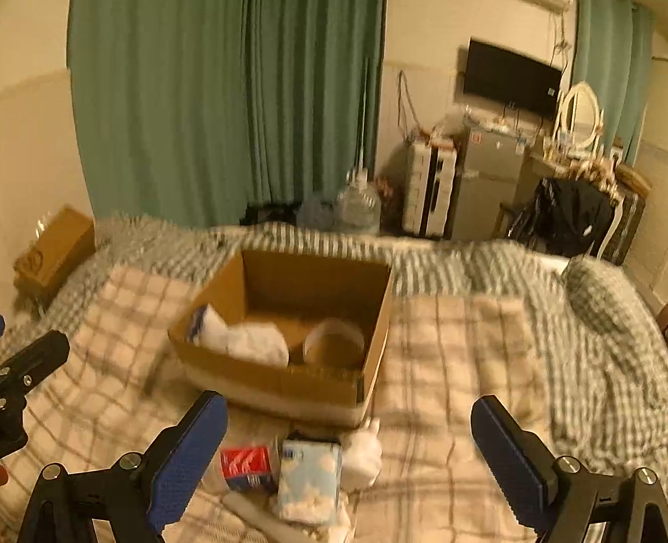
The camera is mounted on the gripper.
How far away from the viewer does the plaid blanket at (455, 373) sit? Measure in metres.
0.364 m.
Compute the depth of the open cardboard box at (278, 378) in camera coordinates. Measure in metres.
0.283 m.
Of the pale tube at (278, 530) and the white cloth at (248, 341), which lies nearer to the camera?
The pale tube.
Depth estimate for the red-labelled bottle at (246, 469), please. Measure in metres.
0.256 m.
